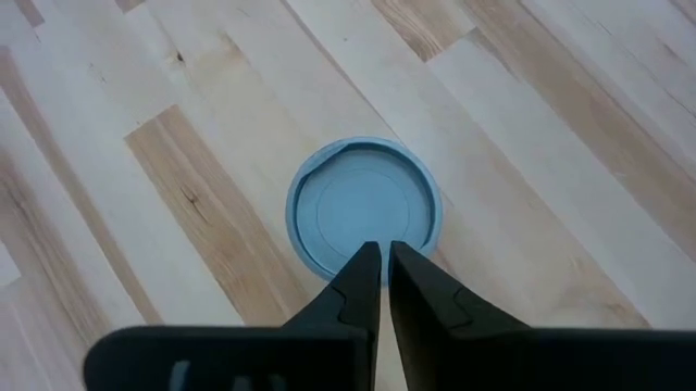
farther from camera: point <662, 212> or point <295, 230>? point <662, 212>
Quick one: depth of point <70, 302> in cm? approximately 19.8cm
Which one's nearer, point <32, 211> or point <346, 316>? point <346, 316>
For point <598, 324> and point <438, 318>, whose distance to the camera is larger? point <598, 324>
